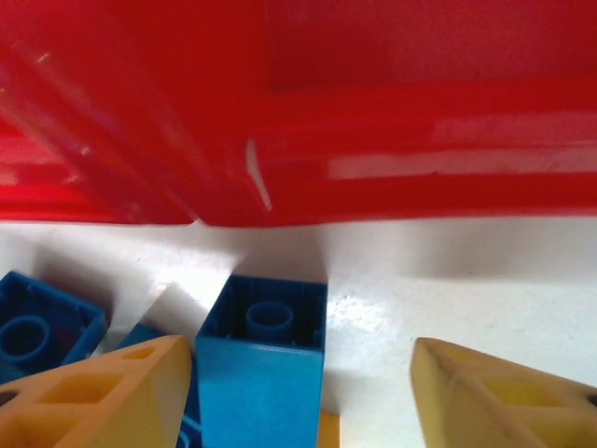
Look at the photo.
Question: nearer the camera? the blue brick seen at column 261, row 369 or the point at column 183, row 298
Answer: The blue brick seen at column 261, row 369, I think.

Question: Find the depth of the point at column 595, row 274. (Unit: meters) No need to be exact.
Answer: Close to 0.11 m.

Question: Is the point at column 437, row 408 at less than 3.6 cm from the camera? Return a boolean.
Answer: false

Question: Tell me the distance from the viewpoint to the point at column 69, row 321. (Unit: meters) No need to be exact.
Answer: Approximately 0.11 m.

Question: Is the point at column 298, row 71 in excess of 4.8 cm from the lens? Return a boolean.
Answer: true

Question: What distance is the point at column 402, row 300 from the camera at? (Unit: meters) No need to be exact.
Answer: Roughly 0.11 m from the viewpoint.

